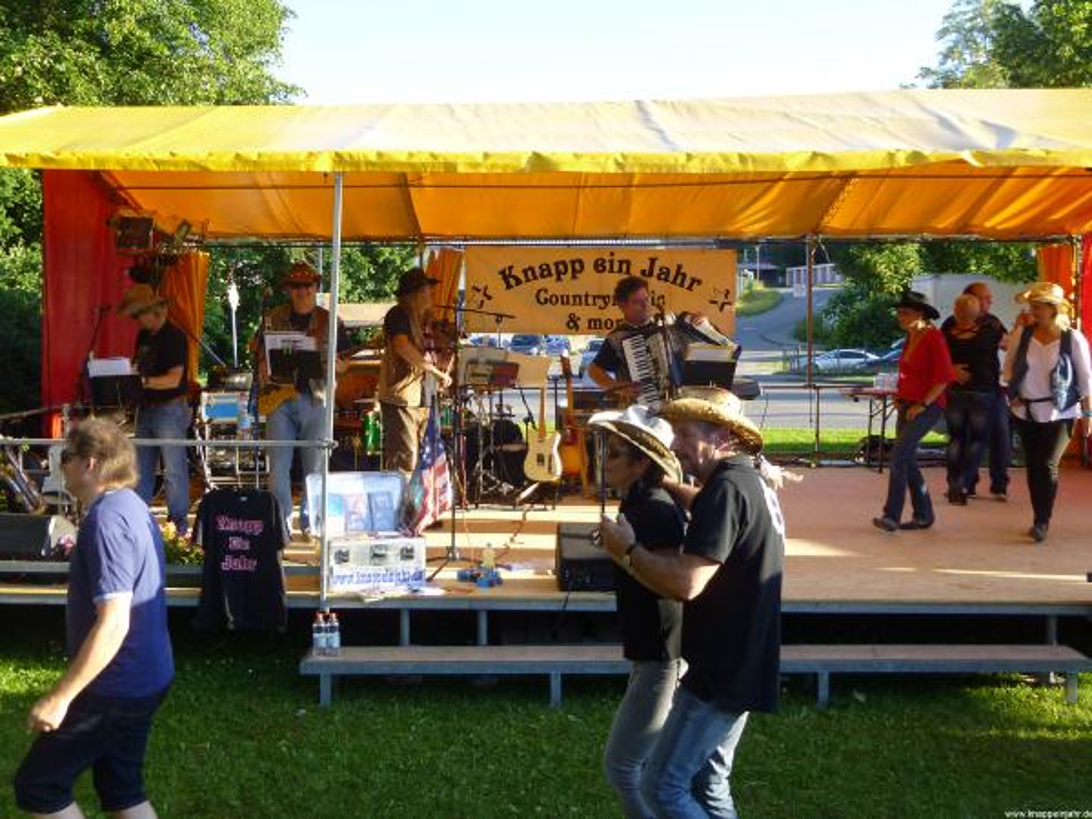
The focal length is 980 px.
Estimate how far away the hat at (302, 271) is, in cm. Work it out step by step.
Edges: (284, 277), (321, 276)
True span ~ 24.3 cm
Span in the image = sqrt((321 - 284)**2 + (277 - 276)**2) = 37 px
Distance from the camera = focal length * true span / span in the image = 980 * 24.3 / 37 = 643.6 cm
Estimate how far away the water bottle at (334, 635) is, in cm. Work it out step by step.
Edges: (334, 612), (334, 654)
True span ~ 22.1 cm
Span in the image = 654 - 612 = 42 px
Distance from the camera = focal length * true span / span in the image = 980 * 22.1 / 42 = 515.7 cm
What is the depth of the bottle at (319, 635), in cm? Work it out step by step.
Edges: (319, 611), (319, 654)
True span ~ 22.5 cm
Span in the image = 654 - 611 = 43 px
Distance from the camera = focal length * true span / span in the image = 980 * 22.5 / 43 = 512.8 cm
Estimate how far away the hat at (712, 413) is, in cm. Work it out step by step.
Edges: (663, 404), (763, 442)
True span ~ 32.4 cm
Span in the image = sqrt((763 - 663)**2 + (442 - 404)**2) = 107 px
Distance from the camera = focal length * true span / span in the image = 980 * 32.4 / 107 = 296.7 cm
